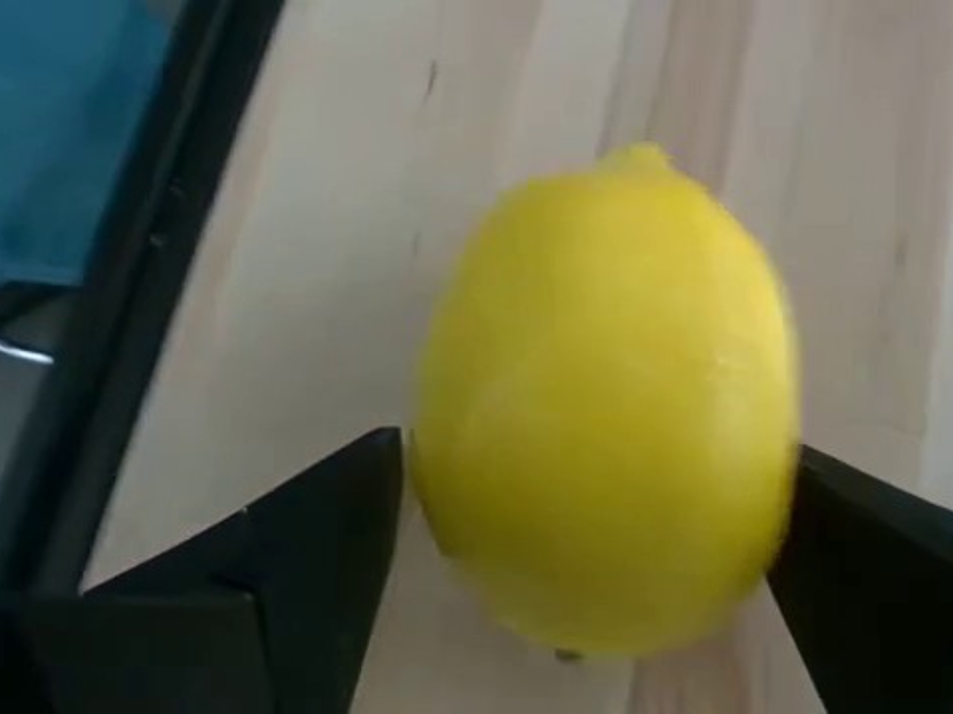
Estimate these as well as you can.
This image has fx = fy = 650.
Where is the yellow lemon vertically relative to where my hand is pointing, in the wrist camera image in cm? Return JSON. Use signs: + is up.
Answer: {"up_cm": 2.6}
